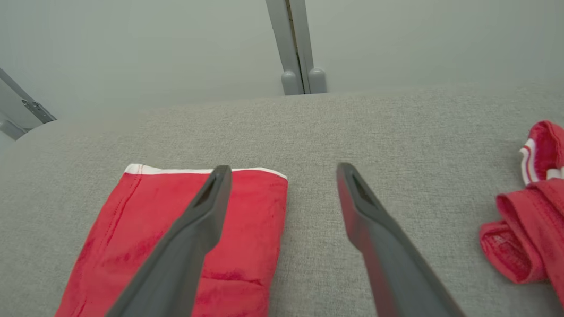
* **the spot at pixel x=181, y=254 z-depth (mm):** 70
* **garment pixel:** x=253, y=226
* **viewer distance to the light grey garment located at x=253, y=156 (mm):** No light grey garment in this image
